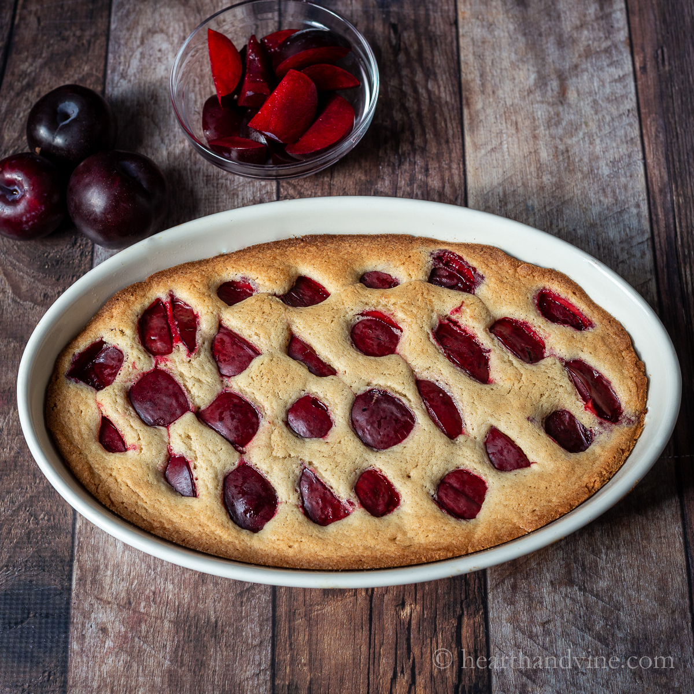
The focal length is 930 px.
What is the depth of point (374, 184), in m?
0.541
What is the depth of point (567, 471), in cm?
45.5
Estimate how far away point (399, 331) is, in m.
0.479
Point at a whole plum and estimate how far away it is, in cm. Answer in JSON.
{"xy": [117, 198], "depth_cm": 49.0}
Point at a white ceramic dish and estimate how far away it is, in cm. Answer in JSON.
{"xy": [347, 221], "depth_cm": 50.0}
